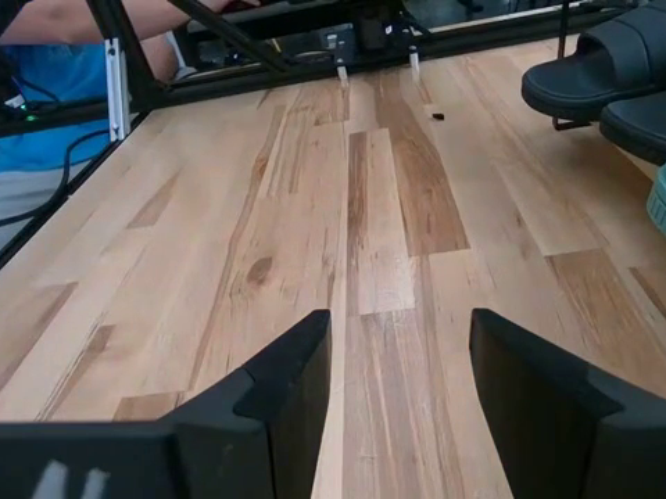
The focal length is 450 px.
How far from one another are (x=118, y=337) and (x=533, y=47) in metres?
0.63

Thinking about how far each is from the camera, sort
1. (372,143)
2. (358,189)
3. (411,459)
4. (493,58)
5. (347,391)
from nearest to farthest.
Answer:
1. (411,459)
2. (347,391)
3. (358,189)
4. (372,143)
5. (493,58)

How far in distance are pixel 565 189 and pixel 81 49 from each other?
80.7cm

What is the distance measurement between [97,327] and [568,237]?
0.33 metres

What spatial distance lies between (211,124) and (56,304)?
0.34 metres

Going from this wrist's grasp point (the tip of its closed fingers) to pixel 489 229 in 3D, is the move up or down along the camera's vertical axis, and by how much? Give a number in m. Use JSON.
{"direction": "up", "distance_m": 0.033}

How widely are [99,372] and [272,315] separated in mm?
114

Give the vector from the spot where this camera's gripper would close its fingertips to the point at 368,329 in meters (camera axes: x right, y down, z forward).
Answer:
(0.004, 0.030, 0.166)

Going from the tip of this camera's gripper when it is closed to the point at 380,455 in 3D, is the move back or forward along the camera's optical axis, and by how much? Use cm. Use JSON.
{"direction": "forward", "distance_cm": 10.6}

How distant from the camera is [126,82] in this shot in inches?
26.53

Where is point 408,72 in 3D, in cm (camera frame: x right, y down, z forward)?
(10.8, -25.1, 63.1)

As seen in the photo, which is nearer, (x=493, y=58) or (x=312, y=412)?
(x=312, y=412)

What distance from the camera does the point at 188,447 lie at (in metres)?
0.04

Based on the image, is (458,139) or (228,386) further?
(458,139)

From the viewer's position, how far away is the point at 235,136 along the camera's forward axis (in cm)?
56.7

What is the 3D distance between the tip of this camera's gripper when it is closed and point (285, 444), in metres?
0.05

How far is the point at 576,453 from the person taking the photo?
0.06 metres

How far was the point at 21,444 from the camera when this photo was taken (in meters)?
0.04

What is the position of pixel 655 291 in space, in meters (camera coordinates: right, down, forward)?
(0.188, 0.025, 0.249)

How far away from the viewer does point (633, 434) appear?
51 mm

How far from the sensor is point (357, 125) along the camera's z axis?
52.0 cm

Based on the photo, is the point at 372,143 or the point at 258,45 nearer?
the point at 372,143

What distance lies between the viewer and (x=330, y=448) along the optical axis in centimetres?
22.2

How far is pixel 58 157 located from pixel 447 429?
65.1cm

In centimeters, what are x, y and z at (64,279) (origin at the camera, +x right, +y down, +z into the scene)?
(-22.1, 2.5, 38.6)

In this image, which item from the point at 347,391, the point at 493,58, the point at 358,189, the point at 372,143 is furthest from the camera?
the point at 493,58

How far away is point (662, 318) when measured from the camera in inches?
9.27
